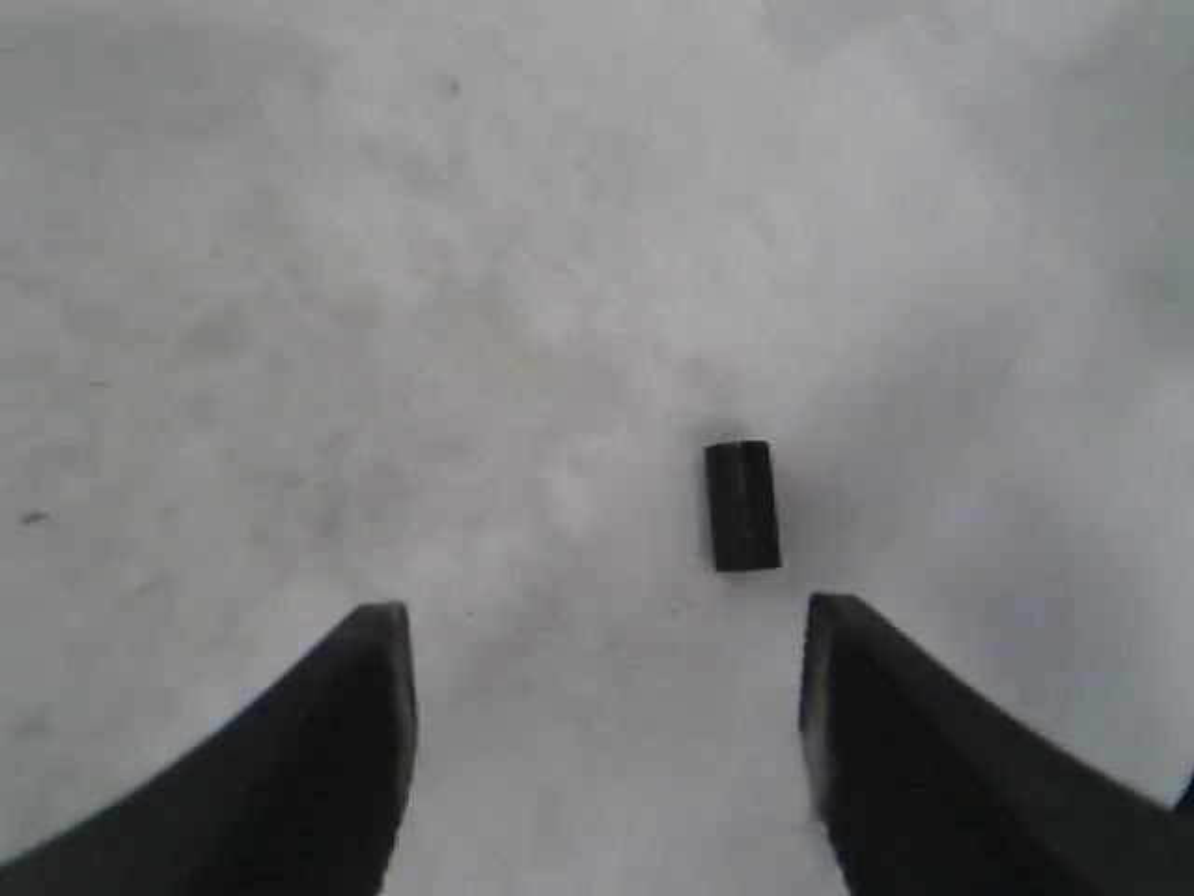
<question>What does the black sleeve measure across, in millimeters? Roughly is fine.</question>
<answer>About 18 millimeters</answer>
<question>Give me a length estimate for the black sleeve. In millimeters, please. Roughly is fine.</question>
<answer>About 36 millimeters</answer>
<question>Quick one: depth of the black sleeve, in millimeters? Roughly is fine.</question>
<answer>About 255 millimeters</answer>
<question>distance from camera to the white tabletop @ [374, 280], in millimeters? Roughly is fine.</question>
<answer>About 253 millimeters</answer>
